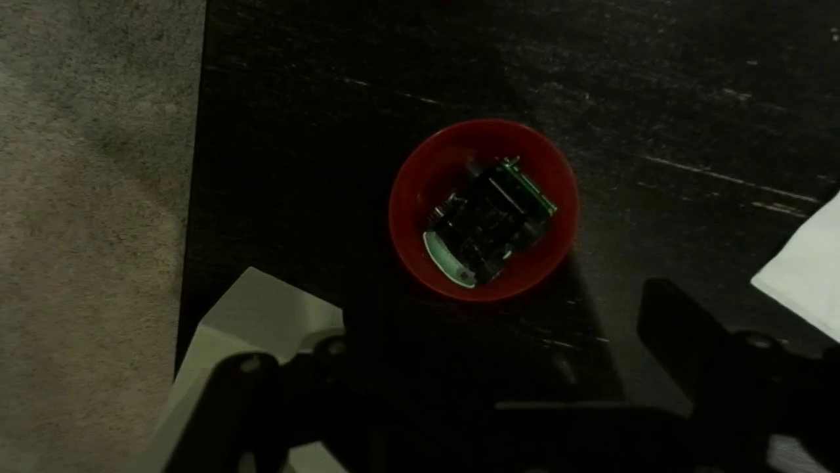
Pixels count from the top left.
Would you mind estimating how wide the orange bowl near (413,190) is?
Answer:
About 12.0 cm
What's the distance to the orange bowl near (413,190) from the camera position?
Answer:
About 33.1 cm
